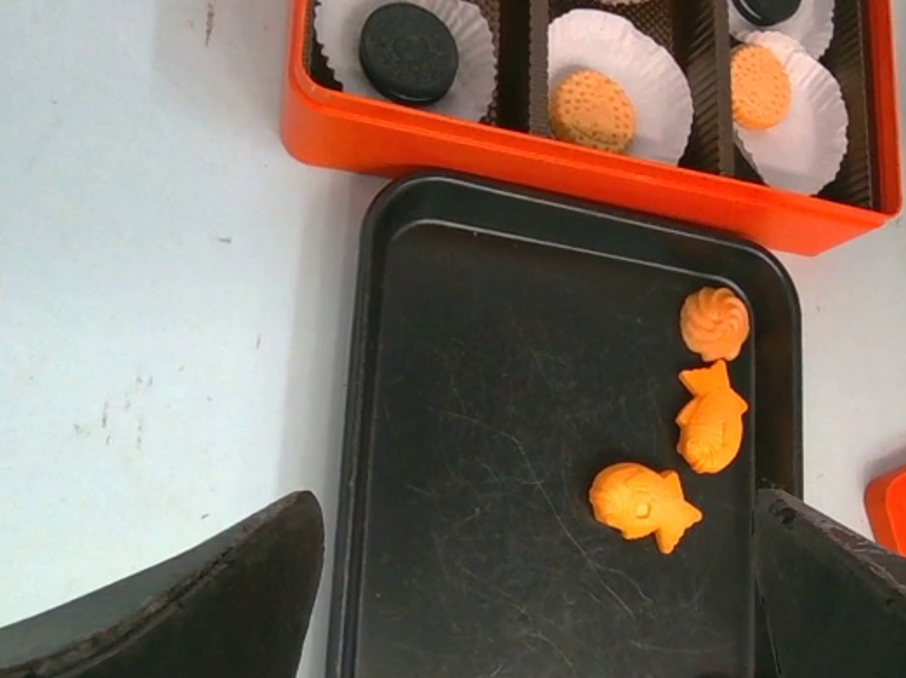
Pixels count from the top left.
Query: In a copy of this image mirrored left-to-right, is the dark cookie at [408, 47] to the left or right of the orange cookie at [757, 70]?
Result: right
Query: If you had to nudge the orange cookie at [757, 70] out of the gripper's reach, which direction, right or left, in the camera frame would you nudge it?
Result: right
